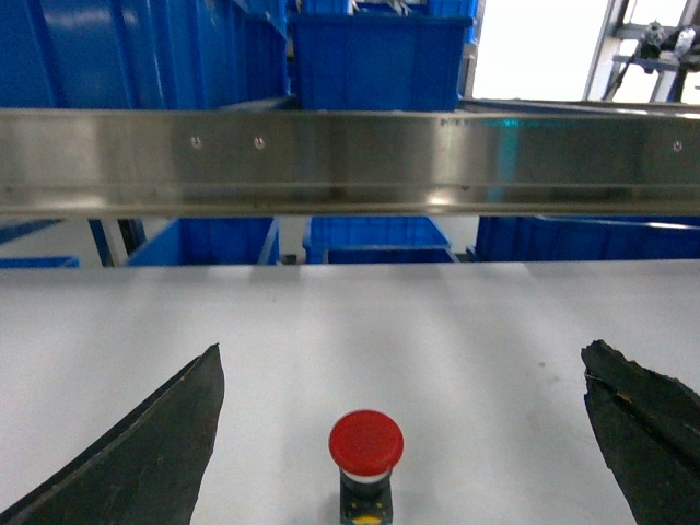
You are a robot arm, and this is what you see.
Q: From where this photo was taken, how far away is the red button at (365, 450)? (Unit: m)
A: 0.224 m from the camera.
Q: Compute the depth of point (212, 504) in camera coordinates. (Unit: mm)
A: I'd estimate 271 mm.
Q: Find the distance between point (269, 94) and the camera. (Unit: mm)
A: Roughly 887 mm.
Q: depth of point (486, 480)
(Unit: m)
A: 0.292 m, roughly.
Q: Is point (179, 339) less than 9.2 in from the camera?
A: no
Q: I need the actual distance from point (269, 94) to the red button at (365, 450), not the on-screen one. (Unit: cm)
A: About 82.2 cm apart.
